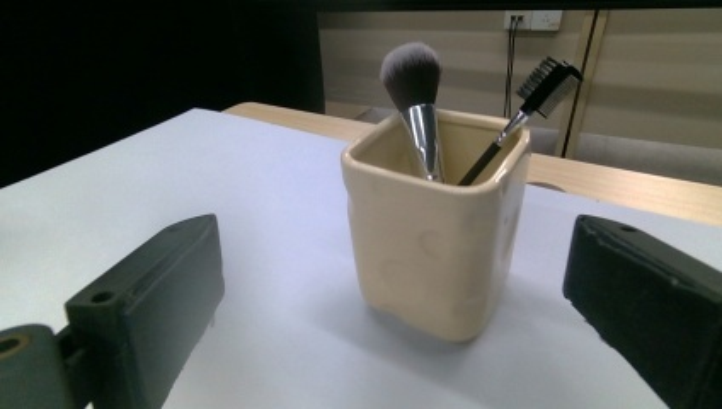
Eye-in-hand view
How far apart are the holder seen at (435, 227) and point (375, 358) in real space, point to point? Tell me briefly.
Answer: Around 9.3 cm.
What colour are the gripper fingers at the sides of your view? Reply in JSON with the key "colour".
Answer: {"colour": "black"}
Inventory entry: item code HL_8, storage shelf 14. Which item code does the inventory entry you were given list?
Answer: Item code HL_8
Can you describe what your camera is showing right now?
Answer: A cream square-shaped container with two brushes in it stands on a white surface, between two gripper fingers.
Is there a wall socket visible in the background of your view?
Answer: Yes, there is a white wall socket near the top of the view.
